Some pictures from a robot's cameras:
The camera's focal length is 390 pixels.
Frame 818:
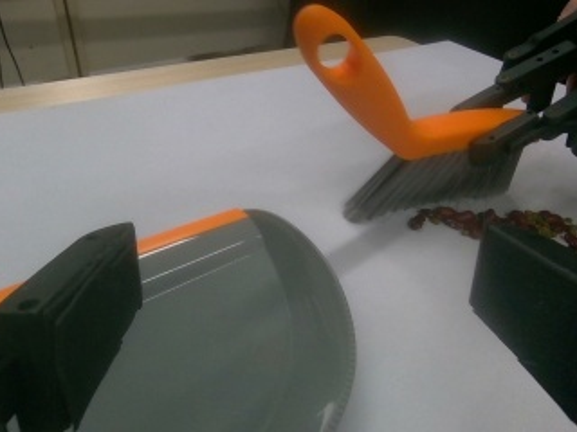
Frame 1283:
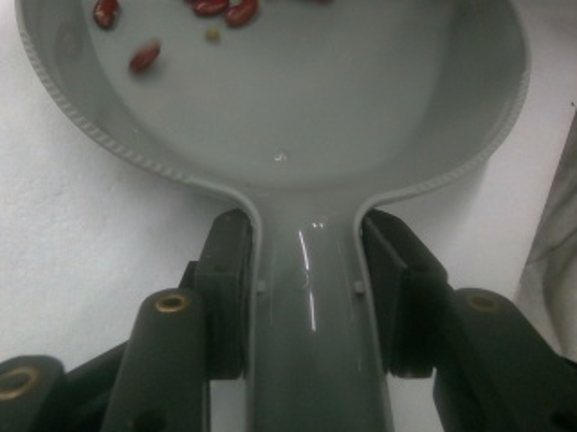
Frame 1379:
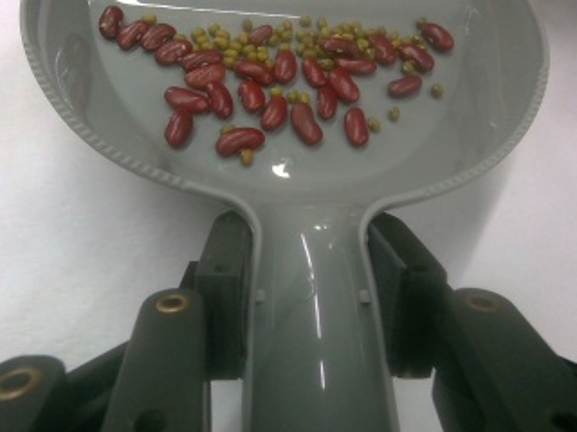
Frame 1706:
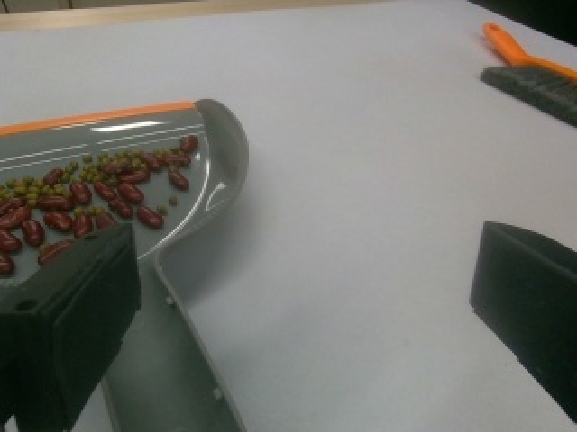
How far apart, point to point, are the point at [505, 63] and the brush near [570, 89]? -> ~8.4 cm
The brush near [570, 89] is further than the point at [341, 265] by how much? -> ~18.6 cm
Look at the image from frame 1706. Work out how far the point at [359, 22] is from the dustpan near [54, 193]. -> ~40.8 cm
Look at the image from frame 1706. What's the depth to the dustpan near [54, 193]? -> ~17.3 cm
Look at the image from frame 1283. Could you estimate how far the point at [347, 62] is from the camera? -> ~16.9 cm
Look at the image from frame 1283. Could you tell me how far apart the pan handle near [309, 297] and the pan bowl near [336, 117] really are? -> ~9.3 cm
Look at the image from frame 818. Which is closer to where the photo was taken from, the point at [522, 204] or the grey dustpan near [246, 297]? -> the grey dustpan near [246, 297]
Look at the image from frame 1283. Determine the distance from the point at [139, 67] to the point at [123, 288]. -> ~8.3 cm
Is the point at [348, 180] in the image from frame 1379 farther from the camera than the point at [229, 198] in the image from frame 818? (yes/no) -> no
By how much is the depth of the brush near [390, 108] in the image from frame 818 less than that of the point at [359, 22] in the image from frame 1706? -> 26.2 cm
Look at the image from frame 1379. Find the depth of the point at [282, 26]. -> ~16.2 cm
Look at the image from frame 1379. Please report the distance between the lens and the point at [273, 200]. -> ~10.5 cm
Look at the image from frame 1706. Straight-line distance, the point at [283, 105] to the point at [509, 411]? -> ~23.2 cm
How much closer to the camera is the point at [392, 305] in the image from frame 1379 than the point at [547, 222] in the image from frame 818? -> 22.1 cm
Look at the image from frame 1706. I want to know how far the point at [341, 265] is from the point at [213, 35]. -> ~27.9 cm
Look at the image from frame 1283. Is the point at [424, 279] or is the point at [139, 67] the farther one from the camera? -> the point at [139, 67]
